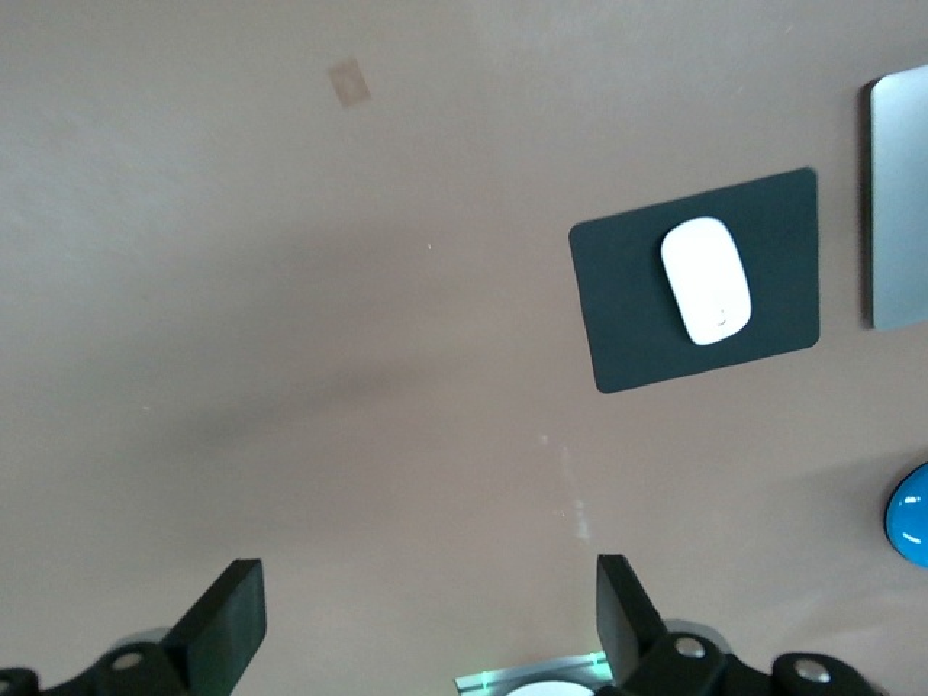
> Please tell me the depth of the mouse at x=701, y=257 as seen from the camera. (in cm) Just the number.
46.0
> What is the real-world size of the mouse at x=701, y=257 at its longest? (in cm) Just the number.
10.7
> Planning a pinch grasp on the mouse at x=701, y=257: how wide is it? (in cm) Just the number.
6.0
